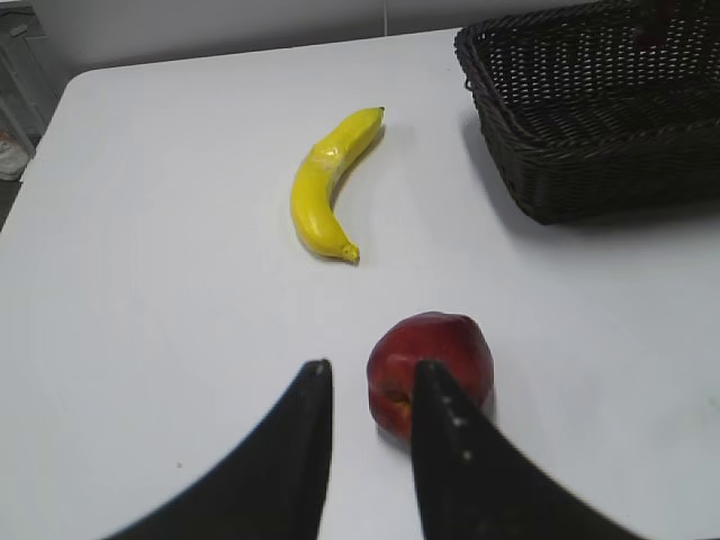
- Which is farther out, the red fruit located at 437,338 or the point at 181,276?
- The point at 181,276.
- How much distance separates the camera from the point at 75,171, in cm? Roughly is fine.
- Somewhere near 53 centimeters.
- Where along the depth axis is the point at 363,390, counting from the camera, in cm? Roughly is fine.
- Approximately 36 centimeters.
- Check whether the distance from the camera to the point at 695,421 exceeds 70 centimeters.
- No
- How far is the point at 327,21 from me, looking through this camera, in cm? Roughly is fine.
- 65 centimeters.
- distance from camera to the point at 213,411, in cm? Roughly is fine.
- I'd estimate 36 centimeters.
